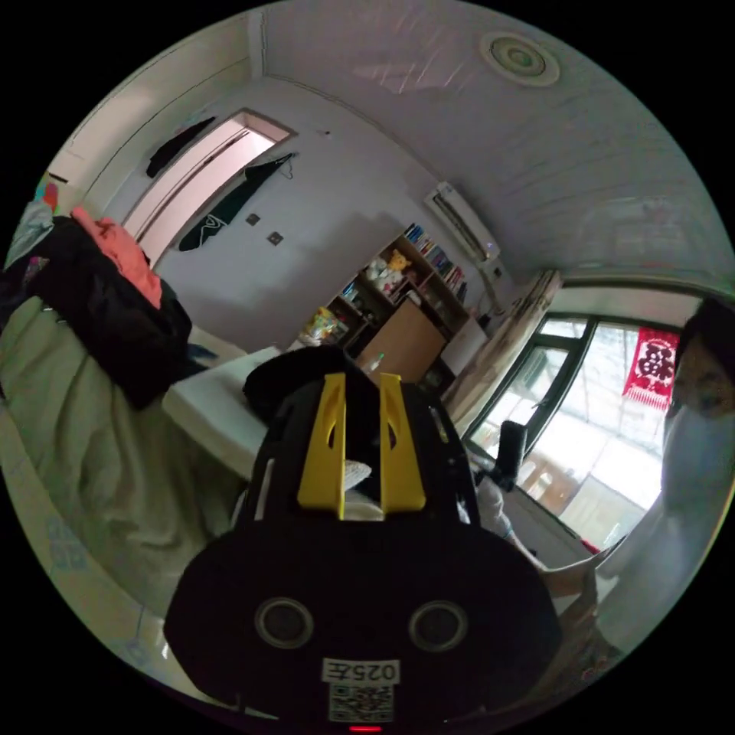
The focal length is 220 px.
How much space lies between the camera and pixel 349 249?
72.56 inches

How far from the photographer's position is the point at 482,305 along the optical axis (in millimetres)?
2325

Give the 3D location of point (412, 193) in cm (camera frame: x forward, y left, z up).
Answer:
(184.8, -42.9, 194.0)

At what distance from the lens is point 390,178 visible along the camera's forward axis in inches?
68.48

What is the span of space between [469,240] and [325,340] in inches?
75.95

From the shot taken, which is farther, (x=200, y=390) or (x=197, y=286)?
(x=197, y=286)

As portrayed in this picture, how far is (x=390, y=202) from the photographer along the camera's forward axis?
181.9 centimetres

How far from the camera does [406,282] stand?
1863 millimetres

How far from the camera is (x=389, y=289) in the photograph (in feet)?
5.989

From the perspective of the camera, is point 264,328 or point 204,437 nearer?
point 204,437

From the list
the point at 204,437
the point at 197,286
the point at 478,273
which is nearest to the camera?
the point at 204,437

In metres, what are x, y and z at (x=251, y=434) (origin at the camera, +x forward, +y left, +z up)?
(0.242, 0.155, -0.080)

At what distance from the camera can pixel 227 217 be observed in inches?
54.38

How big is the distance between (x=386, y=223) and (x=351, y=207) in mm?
385

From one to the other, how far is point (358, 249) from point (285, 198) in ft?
2.940

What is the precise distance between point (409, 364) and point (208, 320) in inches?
75.91

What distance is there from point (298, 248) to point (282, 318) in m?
0.666

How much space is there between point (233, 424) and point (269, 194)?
90.35 inches

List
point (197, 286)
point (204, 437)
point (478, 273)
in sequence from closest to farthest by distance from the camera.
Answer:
point (204, 437) → point (197, 286) → point (478, 273)

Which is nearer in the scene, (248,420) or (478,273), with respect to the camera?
(248,420)

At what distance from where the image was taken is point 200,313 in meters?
1.580

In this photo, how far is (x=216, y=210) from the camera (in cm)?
127.6

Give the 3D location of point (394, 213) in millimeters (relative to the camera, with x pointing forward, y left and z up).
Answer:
(1864, -224, 1619)
